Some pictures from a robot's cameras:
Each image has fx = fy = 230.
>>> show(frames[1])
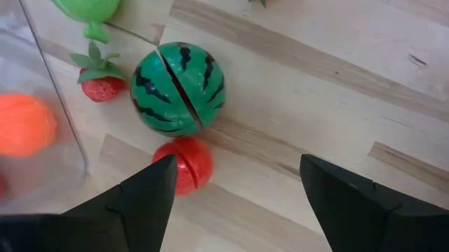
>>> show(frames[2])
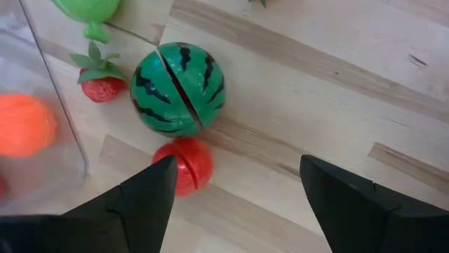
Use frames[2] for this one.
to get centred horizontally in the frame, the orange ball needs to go right.
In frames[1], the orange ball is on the left.
